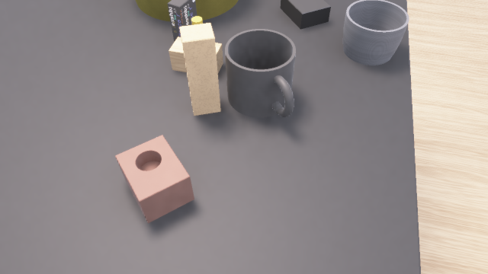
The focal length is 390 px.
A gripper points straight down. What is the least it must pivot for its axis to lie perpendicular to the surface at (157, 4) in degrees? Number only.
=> 84
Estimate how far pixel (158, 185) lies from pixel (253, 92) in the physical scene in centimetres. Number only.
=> 15.0
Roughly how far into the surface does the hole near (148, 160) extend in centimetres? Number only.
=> 1.7
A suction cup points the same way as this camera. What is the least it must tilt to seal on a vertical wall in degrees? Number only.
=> 49
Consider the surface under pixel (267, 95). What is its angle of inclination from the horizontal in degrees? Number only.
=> 90
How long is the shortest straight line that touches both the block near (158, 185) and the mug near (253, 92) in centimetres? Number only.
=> 10.2
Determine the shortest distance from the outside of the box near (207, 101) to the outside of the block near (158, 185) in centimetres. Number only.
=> 6.7
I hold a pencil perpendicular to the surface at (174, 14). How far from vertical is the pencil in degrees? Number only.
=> 90
